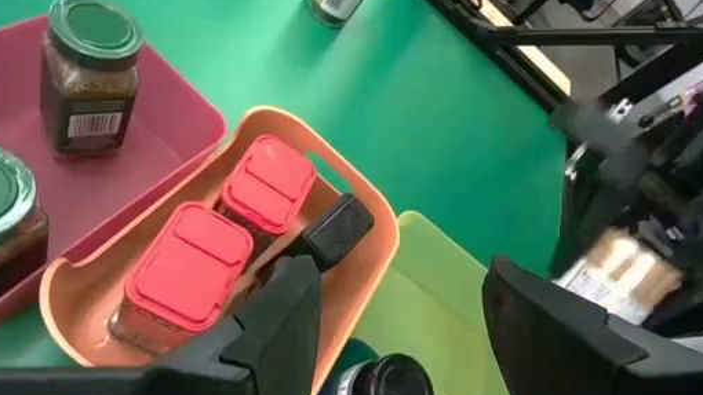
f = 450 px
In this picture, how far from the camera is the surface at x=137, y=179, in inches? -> around 12.8 in
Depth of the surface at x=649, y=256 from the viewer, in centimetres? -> around 24.8 cm
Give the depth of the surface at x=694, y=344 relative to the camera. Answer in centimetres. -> around 198.6 cm
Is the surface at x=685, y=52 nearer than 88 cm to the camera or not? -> yes
